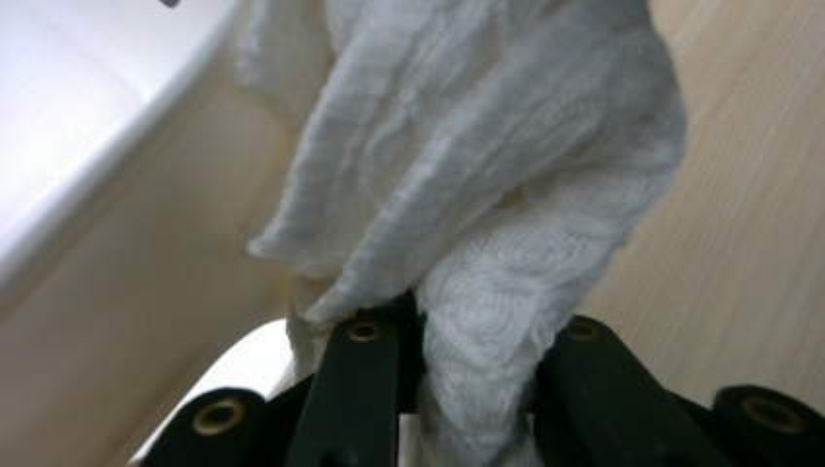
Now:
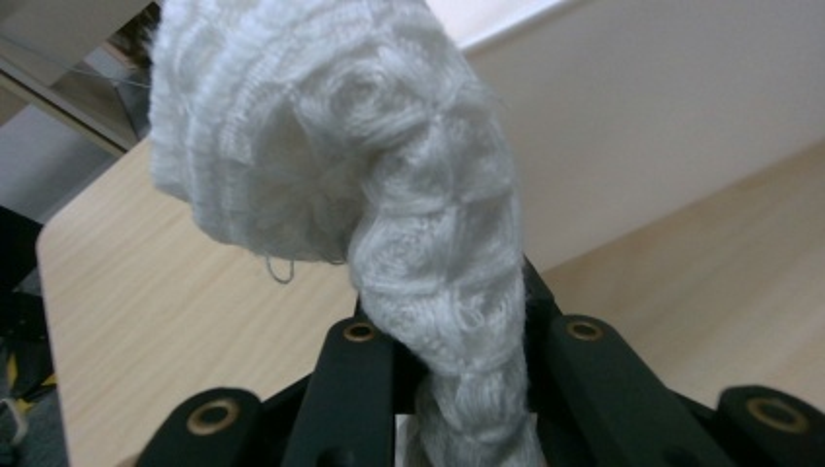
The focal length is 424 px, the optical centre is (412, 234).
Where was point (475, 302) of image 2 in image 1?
moved
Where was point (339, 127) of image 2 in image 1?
moved
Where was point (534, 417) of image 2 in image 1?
on the gripper
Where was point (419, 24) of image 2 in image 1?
moved
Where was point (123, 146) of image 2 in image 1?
out of view
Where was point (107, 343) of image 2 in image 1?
out of view
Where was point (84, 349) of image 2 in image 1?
out of view
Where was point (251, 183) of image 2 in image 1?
moved
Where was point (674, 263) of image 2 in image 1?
out of view
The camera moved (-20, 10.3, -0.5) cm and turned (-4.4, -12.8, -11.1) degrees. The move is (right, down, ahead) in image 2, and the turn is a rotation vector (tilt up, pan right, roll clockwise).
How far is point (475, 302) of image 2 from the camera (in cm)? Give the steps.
In image 1: it moved, so can't triangulate
Depth by eye ≈ 6.7 cm
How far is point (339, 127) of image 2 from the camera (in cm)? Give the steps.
In image 1: it moved, so can't triangulate
Depth by eye ≈ 5.9 cm
